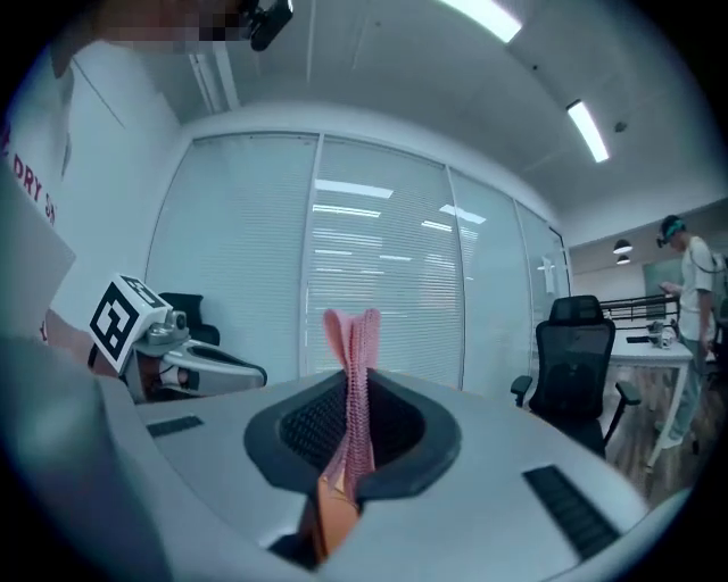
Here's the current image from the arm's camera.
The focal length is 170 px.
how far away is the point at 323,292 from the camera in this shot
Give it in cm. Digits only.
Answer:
95.6
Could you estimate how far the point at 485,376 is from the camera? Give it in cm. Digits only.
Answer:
116.6
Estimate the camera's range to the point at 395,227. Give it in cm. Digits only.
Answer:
111.4
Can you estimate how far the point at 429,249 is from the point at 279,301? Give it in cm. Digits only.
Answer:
103.0
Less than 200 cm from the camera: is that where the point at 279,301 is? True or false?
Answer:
True.
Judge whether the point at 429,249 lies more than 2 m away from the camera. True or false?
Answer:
False.
